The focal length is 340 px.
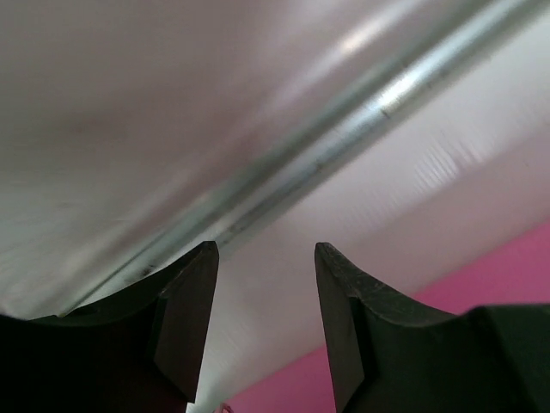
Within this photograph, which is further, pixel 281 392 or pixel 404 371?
pixel 281 392

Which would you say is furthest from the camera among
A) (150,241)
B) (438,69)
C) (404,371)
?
(150,241)

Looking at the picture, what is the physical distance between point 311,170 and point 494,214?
0.12 m

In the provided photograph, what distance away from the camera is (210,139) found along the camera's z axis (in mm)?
225

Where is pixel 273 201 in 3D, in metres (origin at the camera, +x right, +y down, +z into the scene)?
(-0.003, -0.007, 0.235)

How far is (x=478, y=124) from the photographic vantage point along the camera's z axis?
0.656 ft

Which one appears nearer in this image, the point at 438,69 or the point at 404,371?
the point at 404,371

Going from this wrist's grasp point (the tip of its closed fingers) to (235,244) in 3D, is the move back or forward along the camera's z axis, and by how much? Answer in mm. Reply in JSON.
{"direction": "forward", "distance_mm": 97}

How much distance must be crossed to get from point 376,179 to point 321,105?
5.9 centimetres

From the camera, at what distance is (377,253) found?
22.7 cm

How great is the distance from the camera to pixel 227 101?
0.22 m

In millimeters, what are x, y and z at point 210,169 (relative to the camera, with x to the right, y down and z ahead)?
(-46, -29, 231)

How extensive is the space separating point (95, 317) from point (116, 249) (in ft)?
0.68

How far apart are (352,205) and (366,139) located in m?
0.04

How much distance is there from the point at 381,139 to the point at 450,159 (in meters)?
0.04

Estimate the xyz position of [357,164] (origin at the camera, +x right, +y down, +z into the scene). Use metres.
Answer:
(0.052, -0.030, 0.218)

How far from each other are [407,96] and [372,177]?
0.05 meters

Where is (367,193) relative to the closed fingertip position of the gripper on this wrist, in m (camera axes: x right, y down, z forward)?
(0.065, -0.028, 0.071)

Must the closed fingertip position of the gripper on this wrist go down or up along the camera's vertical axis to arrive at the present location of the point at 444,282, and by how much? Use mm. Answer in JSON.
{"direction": "down", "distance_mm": 31}

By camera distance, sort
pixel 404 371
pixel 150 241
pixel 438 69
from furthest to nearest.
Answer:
1. pixel 150 241
2. pixel 438 69
3. pixel 404 371

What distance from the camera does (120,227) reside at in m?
0.25

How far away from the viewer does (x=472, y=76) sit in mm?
196

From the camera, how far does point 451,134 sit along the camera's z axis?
0.669 ft

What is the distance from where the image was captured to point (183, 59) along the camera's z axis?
209 millimetres

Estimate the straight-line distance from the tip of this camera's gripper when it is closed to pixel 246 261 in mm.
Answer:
101

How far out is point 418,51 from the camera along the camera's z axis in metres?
0.20

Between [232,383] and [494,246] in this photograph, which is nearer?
[494,246]
